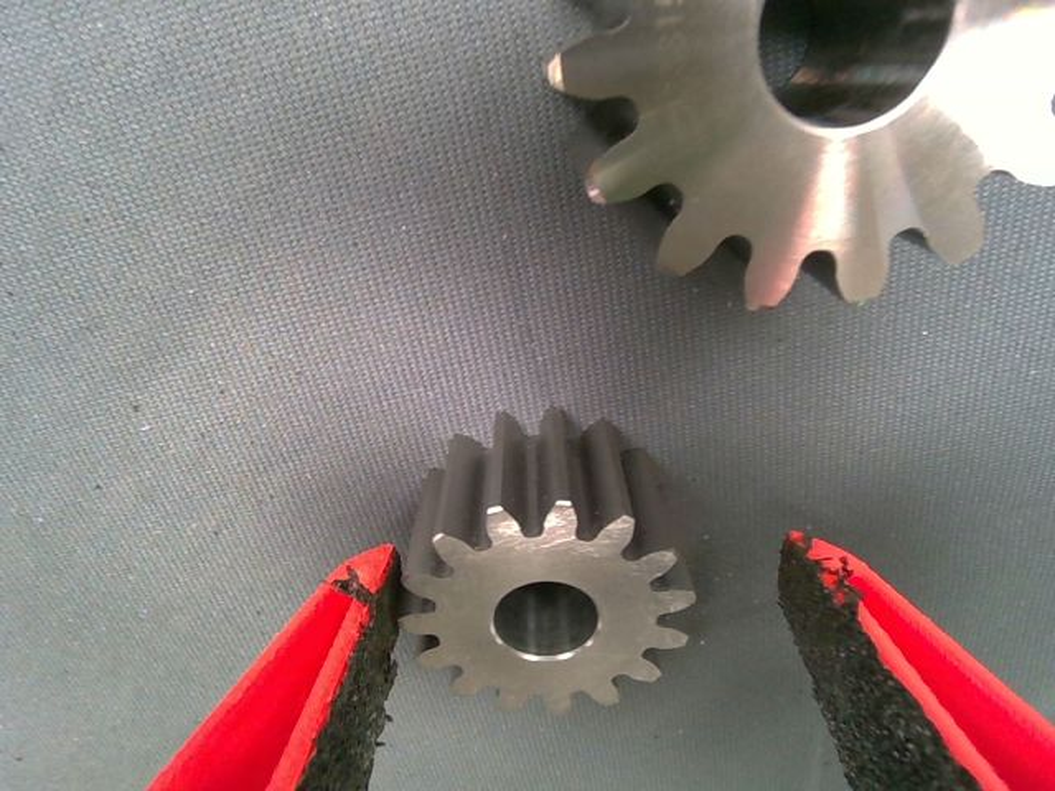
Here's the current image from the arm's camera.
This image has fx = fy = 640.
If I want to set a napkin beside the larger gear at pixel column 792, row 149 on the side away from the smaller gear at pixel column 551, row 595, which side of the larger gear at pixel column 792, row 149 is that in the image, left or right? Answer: Right.
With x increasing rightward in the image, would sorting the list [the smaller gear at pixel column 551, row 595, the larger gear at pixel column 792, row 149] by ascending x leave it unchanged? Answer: Yes.
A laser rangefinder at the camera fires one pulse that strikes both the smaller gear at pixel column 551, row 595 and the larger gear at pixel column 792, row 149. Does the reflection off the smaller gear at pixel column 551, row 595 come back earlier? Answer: No.
